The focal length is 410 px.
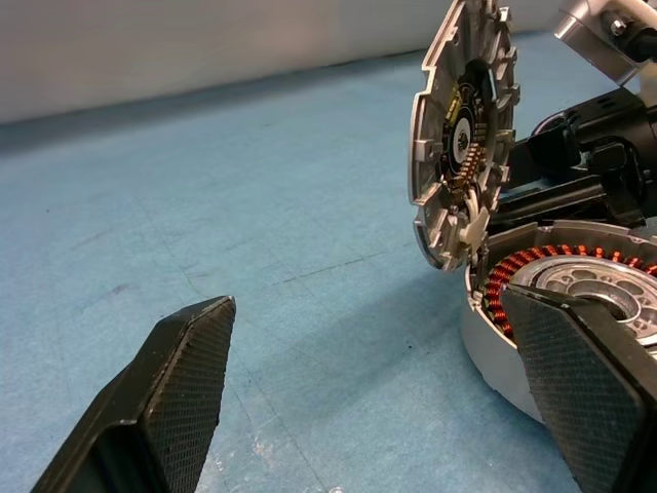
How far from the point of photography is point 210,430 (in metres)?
0.084

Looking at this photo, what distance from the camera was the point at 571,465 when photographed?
0.257 feet

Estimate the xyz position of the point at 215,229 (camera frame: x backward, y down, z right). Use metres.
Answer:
(-0.241, -0.011, -0.068)

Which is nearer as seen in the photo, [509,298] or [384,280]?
[509,298]

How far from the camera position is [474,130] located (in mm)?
146

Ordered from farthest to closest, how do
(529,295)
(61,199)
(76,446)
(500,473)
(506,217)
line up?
(61,199) → (506,217) → (500,473) → (529,295) → (76,446)

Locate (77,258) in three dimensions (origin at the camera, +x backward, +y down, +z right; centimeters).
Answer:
(-21.6, 0.5, -13.7)

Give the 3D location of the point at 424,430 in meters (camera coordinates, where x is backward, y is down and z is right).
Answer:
(-0.134, 0.061, 0.031)

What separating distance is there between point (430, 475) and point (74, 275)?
0.189 meters

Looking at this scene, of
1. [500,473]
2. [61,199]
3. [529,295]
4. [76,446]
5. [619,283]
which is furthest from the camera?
[61,199]

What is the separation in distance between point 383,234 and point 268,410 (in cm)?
12.1

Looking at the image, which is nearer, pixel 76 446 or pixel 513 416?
pixel 76 446

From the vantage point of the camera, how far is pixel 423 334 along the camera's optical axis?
16.9 cm

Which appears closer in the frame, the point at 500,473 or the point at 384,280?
the point at 500,473

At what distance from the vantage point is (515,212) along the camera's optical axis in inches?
7.39

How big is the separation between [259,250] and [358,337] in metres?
0.082

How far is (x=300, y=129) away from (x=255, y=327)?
245 millimetres

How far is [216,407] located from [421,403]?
82 millimetres

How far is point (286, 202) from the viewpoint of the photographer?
264 mm

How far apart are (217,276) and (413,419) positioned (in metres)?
0.117

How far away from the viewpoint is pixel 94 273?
206 mm

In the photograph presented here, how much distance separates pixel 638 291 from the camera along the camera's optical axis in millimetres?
145

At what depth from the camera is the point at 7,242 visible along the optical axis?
0.746 feet
